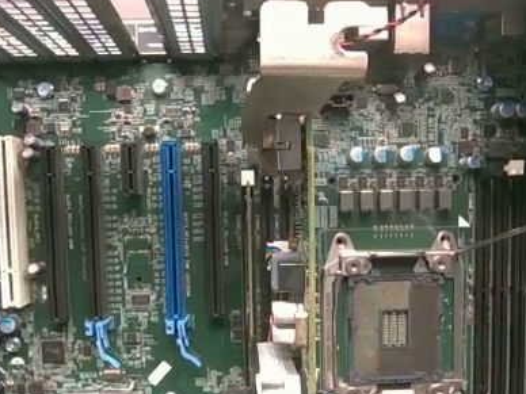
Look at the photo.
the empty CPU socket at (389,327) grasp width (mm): 49
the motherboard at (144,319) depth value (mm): 282
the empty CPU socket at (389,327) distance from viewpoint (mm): 286
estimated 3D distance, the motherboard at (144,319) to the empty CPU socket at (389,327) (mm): 131
